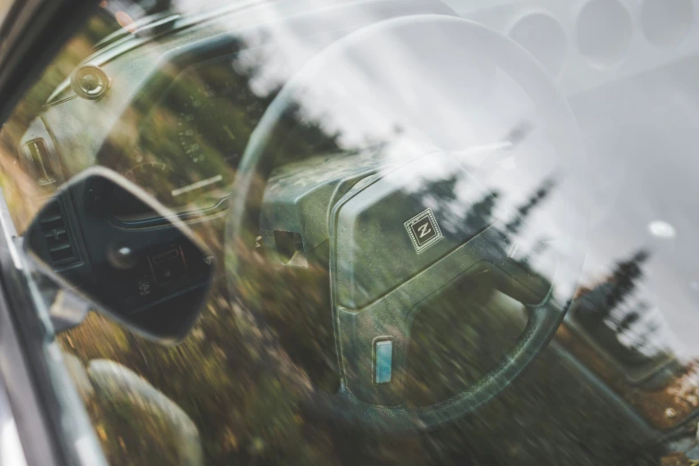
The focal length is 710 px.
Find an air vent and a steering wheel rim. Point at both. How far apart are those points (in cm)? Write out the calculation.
Air vent: pixel (57, 235), depth ≈ 86.2 cm
Steering wheel rim: pixel (486, 262), depth ≈ 66.0 cm
Offset across the image ≈ 48.0 cm
Depth offset = 86.2 − 66.0 = 20.2 cm
Straight-line distance = √(offset across the image² + depth offset²) = √(48.0² + 20.2²) = 52.1 cm
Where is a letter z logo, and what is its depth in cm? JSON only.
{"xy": [423, 230], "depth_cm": 63.6}
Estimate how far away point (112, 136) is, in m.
0.828
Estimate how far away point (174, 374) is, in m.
0.926
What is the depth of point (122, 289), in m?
0.914
